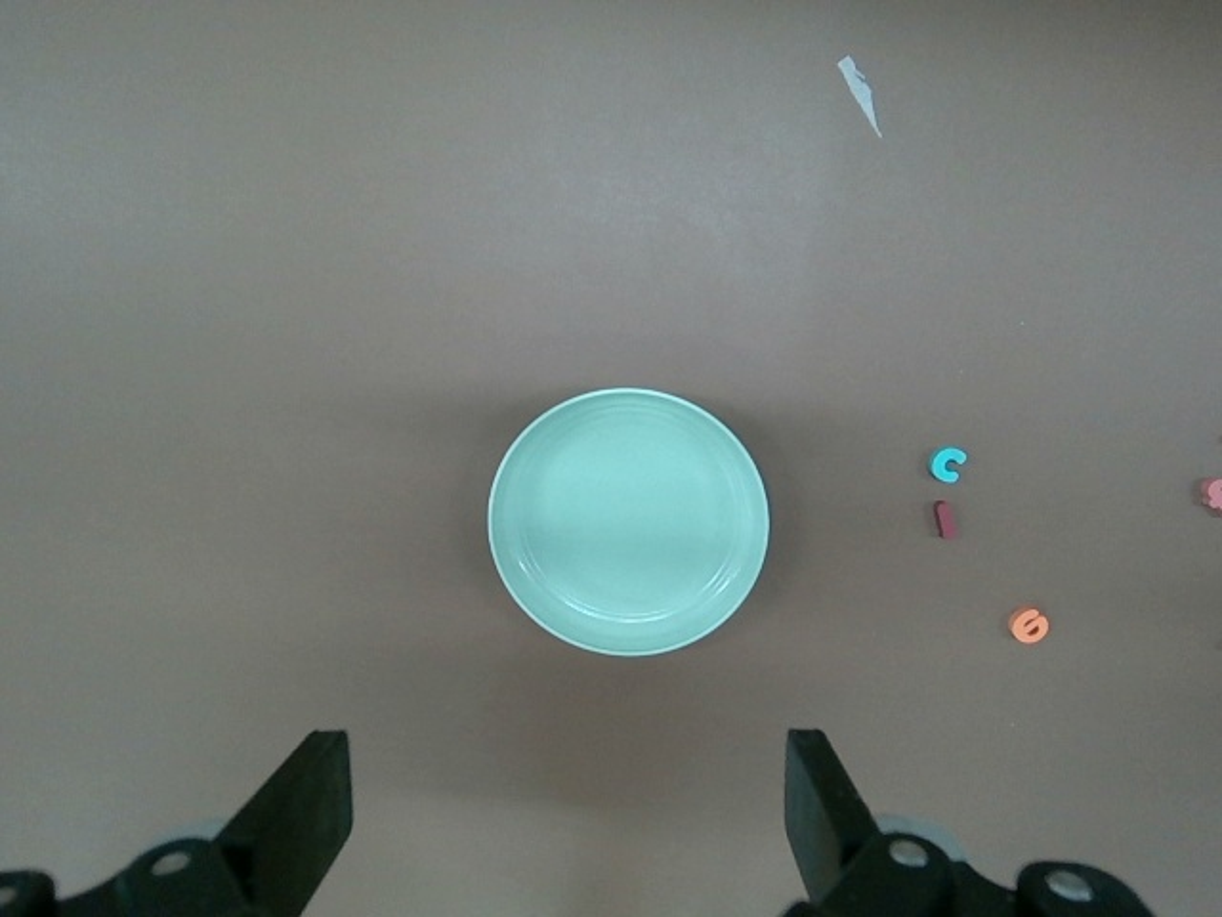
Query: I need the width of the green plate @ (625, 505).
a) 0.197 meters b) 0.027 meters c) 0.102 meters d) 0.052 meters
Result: a) 0.197 meters
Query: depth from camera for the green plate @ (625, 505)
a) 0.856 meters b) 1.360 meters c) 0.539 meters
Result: c) 0.539 meters
